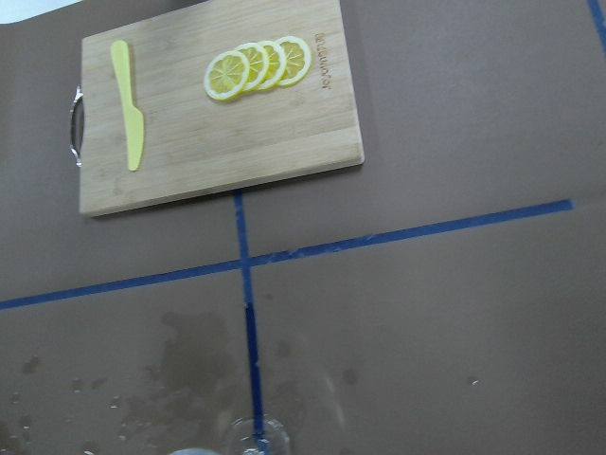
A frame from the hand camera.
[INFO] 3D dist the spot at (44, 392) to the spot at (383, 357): 373 millimetres
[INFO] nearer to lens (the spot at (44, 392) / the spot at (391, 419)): The spot at (391, 419)
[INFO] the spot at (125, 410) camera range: 458 millimetres
